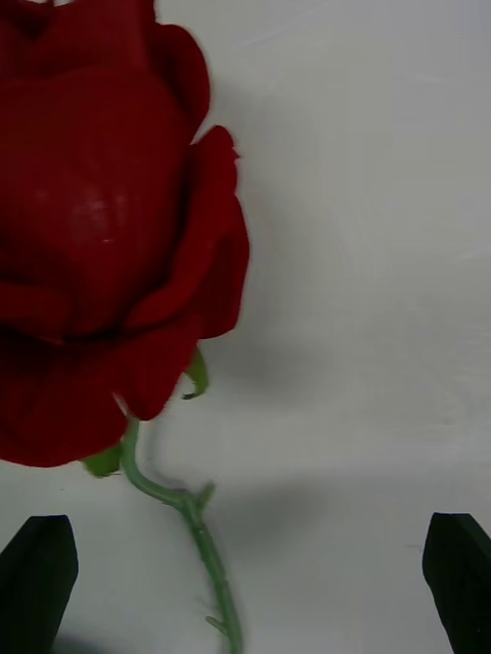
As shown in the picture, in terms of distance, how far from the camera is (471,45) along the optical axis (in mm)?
103

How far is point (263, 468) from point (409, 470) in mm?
53

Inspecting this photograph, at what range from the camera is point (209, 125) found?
0.351 feet

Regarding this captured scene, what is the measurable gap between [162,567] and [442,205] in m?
0.159

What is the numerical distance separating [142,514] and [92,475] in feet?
0.078

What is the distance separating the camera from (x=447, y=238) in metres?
0.119

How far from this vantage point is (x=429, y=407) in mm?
136

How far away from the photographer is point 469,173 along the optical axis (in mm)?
113

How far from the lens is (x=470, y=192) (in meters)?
0.115

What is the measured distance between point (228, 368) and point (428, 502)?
3.62 inches

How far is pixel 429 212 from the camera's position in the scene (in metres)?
0.116

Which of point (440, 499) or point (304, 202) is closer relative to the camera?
point (304, 202)

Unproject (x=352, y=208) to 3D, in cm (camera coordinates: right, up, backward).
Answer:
(3.2, 3.4, -11.5)

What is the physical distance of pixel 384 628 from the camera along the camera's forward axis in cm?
16.7

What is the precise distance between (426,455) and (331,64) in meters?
0.127

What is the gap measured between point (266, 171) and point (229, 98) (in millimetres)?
21

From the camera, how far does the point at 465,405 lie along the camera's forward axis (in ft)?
0.446

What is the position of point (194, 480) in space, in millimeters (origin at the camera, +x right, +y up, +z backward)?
(-16, -54, -141)

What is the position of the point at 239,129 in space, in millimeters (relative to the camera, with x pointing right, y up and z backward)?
(0, 54, -108)

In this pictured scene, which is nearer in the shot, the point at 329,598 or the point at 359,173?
the point at 359,173
